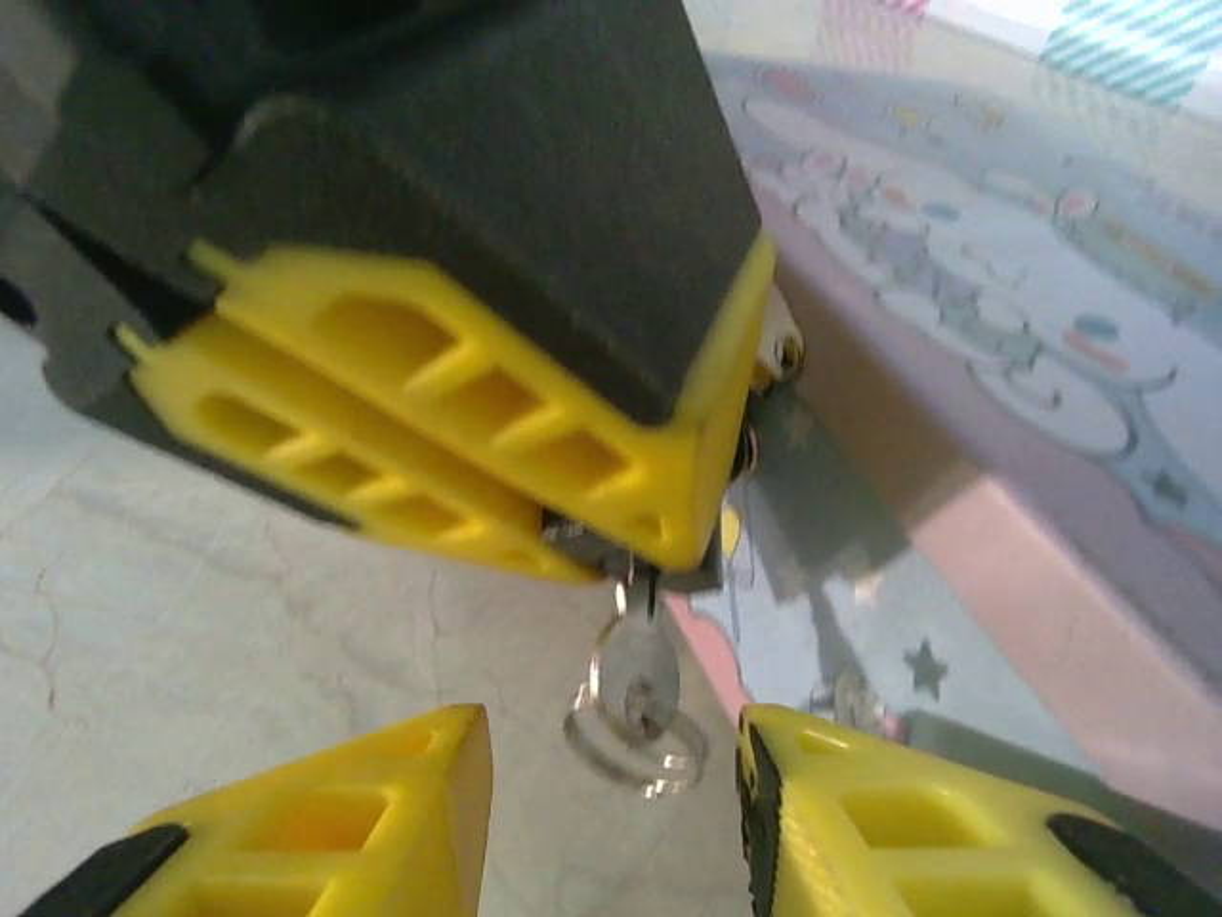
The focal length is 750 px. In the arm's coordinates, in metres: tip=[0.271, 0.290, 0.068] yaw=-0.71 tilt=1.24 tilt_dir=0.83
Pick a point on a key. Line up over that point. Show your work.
Key: pixel (636, 673)
Where the gripper would land: (611, 756)
Error right in the image ≈ 0.004 m
Error up in the image ≈ 0.010 m
Image right, in the arm's axes = (cos(yaw), sin(yaw)) = (cos(-0.71), sin(-0.71)) = (0.758, -0.652)
Image up, in the arm's axes = (-sin(yaw), cos(yaw)) = (0.652, 0.758)
Move = error right × image right + error up × image up = 0.004 × (0.758, -0.652) + 0.010 × (0.652, 0.758) = (0.010, 0.005) m
Target = tip + move = (0.271, 0.290) + (0.010, 0.005) = (0.281, 0.295) m
Distance to move = √(0.010² + 0.005²) = 0.011 m
Lined up before the move (within 0.02 m)? 0.011 < 0.02, so yes
